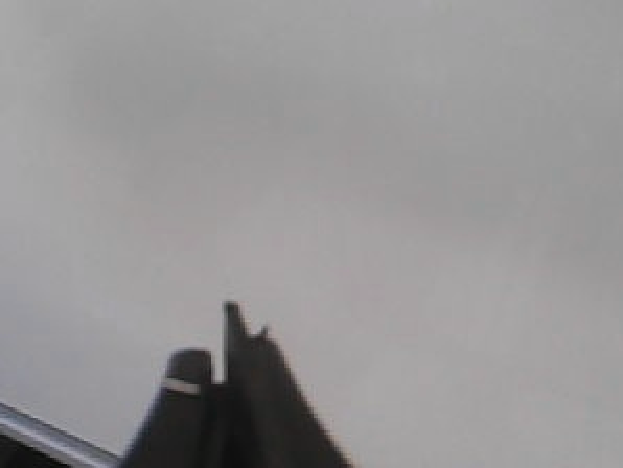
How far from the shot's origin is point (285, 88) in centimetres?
43.6

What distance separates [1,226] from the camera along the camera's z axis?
1.781ft

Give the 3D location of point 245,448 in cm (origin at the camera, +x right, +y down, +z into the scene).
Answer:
(-0.6, 1.8, 9.1)

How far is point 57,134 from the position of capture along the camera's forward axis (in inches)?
20.03

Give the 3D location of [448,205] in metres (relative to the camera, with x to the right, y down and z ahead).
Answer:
(0.054, -0.011, 0.414)

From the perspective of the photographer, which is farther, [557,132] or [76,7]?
[76,7]

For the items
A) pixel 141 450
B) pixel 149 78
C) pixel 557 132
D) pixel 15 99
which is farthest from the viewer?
pixel 15 99

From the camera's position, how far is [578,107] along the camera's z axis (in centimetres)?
37.9

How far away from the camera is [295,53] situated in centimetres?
42.9

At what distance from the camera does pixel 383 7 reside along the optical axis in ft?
1.326

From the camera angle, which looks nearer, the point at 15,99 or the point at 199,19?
the point at 199,19

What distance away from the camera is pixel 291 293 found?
46.2 centimetres

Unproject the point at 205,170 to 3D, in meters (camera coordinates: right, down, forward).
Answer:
(-0.048, -0.029, 0.467)

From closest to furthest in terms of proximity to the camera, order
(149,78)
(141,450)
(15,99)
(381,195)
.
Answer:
(141,450) < (381,195) < (149,78) < (15,99)

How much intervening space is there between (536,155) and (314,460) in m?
0.318

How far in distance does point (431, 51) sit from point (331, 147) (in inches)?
2.40

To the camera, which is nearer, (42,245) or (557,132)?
(557,132)

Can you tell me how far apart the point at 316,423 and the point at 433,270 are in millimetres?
334

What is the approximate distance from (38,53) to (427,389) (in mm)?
248

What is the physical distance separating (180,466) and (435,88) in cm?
33.0

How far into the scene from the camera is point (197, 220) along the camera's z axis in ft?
1.564

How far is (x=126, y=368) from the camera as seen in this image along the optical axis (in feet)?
1.716

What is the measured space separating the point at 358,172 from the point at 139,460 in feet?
1.134
